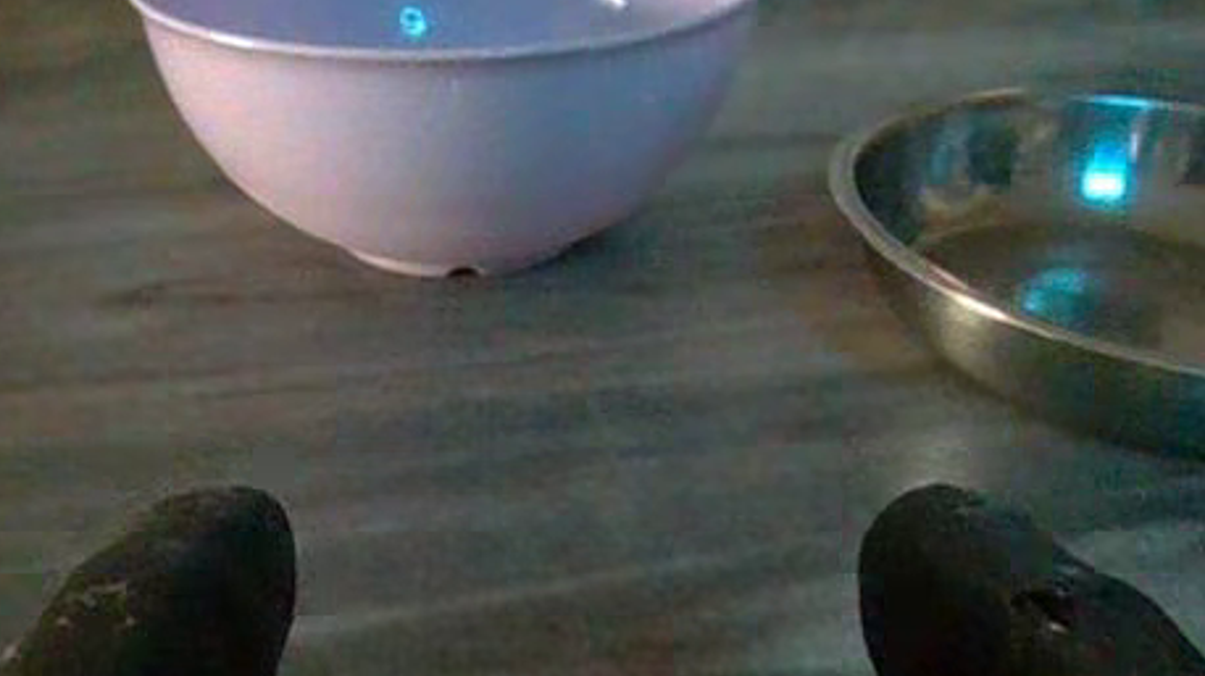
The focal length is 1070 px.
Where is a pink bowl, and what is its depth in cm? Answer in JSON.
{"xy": [445, 69], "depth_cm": 20.3}
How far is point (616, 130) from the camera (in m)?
0.22
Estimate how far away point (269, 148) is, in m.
0.22
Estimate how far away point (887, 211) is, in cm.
25.2
